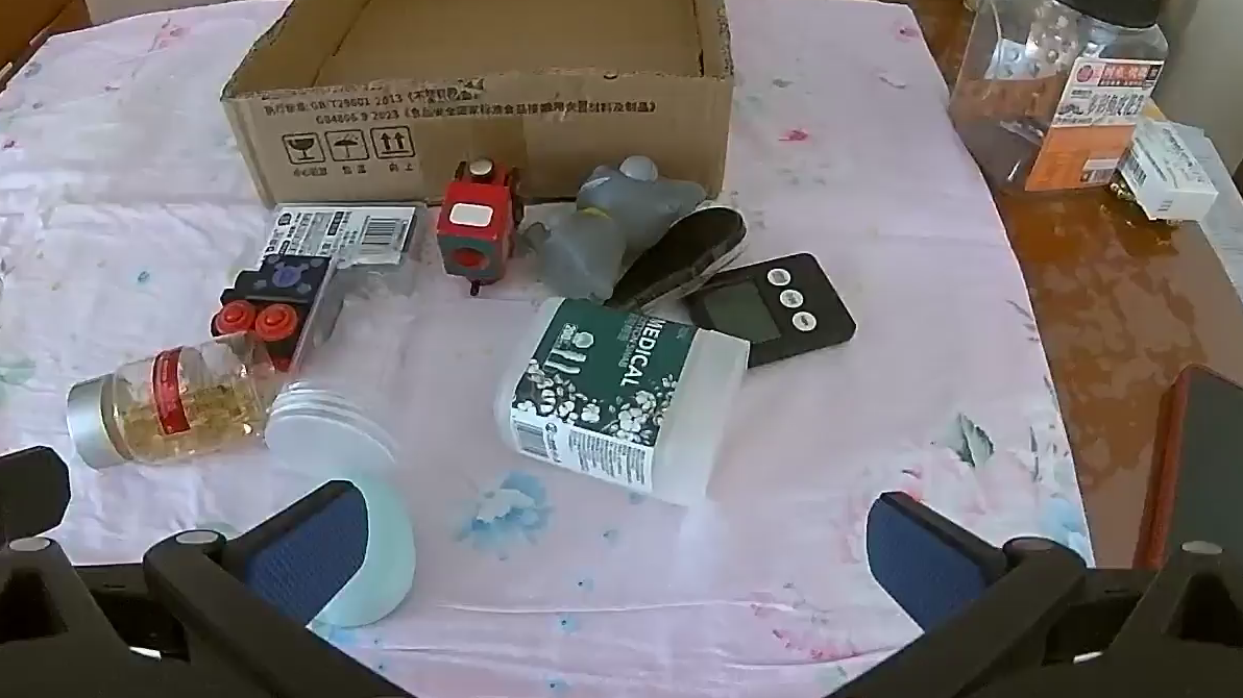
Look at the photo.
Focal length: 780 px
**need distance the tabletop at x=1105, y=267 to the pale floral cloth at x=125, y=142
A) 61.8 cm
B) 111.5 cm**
A

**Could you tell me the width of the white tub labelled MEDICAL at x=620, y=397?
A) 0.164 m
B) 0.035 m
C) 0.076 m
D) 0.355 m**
C

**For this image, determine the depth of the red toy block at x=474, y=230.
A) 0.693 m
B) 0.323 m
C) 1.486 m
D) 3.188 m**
B

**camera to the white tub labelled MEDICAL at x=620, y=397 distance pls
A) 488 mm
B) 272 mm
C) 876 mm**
B

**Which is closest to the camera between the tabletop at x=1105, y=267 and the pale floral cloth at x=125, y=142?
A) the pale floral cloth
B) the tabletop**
B

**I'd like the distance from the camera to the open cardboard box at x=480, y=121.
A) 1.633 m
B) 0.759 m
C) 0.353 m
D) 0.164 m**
C

